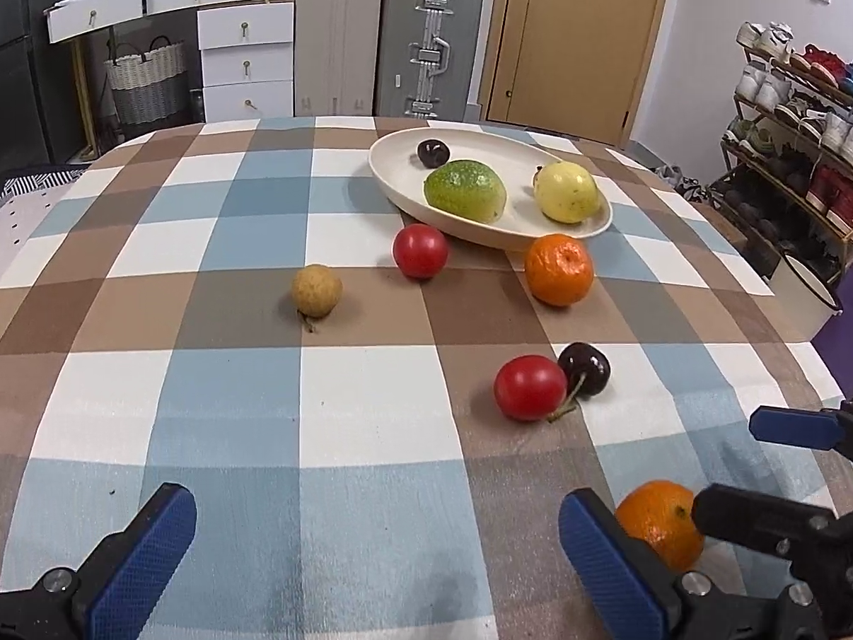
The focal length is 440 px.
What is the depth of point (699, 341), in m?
0.237
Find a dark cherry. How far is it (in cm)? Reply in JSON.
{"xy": [432, 153], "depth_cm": 33.8}
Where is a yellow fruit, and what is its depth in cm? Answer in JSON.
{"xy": [566, 193], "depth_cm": 27.6}
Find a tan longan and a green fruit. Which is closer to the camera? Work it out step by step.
Tan longan: pixel (317, 291), depth ≈ 20.5 cm
Green fruit: pixel (464, 192), depth ≈ 24.7 cm
Depths: 20.5 < 24.7
Answer: tan longan
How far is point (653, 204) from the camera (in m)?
0.384
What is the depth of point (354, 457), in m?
0.170
